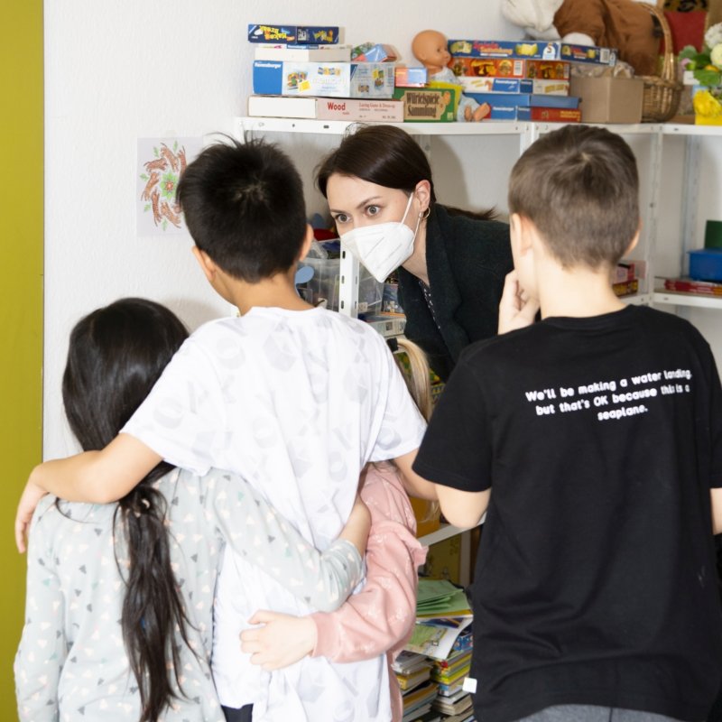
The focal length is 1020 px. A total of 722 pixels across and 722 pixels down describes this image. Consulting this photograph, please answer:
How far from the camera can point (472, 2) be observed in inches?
114

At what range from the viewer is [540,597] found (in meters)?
1.07

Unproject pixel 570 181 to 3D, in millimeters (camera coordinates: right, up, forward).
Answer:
(223, 190, 1082)

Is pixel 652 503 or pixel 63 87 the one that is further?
pixel 63 87

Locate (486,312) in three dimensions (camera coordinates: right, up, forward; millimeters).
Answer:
(242, 93, 1963)

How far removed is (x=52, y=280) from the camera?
1982 millimetres

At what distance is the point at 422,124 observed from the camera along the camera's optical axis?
2.30 meters

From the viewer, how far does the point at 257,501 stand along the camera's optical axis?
119cm

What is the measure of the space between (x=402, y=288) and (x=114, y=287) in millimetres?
594

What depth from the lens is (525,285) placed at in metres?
1.14

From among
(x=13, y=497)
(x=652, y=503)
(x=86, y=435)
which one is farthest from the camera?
(x=13, y=497)

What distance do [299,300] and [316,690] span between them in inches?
18.9

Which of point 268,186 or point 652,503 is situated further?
point 268,186

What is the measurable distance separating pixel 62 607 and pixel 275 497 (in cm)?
29

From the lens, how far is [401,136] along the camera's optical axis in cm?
194

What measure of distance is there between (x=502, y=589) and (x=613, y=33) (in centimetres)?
245

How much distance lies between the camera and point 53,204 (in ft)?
6.45

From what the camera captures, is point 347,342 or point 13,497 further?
point 13,497

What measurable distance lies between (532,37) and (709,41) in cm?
53

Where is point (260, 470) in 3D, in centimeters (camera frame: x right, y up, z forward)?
(-12, -13, 120)

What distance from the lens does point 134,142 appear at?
6.83 ft

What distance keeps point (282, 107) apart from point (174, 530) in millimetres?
1240

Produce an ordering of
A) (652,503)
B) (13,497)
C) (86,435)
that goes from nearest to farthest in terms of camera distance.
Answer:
1. (652,503)
2. (86,435)
3. (13,497)
